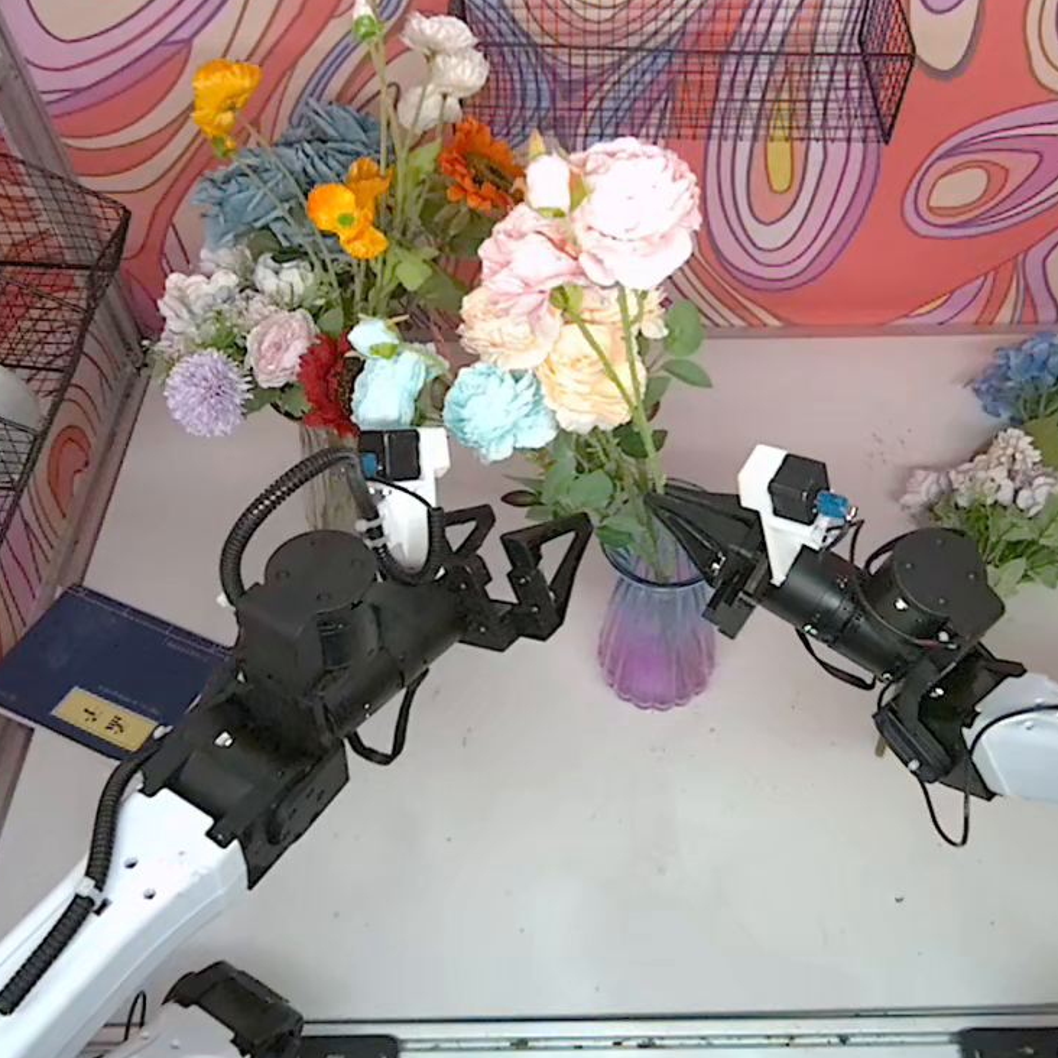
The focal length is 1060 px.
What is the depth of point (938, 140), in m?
1.108
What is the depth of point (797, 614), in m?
0.698
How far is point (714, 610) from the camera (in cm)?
71.7
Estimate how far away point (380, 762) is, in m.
0.618
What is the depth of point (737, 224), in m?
1.186
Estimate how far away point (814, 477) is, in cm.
62.5
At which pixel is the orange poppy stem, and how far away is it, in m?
(344, 208), 0.723 m
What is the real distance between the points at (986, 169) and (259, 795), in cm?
96.9
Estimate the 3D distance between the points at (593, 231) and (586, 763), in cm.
56.3
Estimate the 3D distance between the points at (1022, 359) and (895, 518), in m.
0.220
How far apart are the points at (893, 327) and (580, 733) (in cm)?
64.6
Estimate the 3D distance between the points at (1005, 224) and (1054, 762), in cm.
75.4
